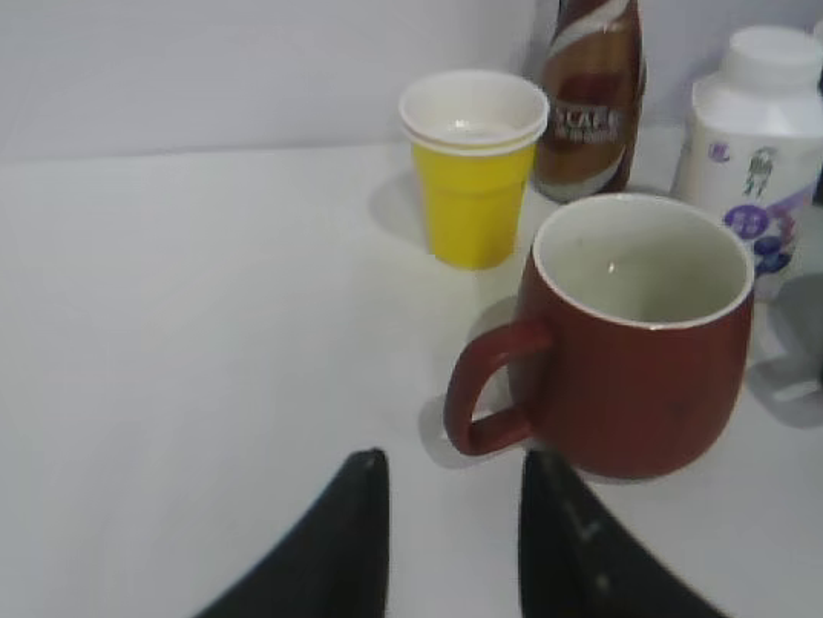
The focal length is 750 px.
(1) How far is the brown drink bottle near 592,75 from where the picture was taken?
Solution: 39 centimeters
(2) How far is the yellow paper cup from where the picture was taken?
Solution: 34 centimeters
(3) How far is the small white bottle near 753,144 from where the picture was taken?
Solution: 32 centimeters
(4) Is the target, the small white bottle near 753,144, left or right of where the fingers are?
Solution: right
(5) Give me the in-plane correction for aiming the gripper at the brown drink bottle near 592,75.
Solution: right 8 centimeters, up 5 centimeters
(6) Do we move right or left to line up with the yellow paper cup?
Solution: right
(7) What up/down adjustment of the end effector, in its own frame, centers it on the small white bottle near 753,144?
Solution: up 2 centimeters
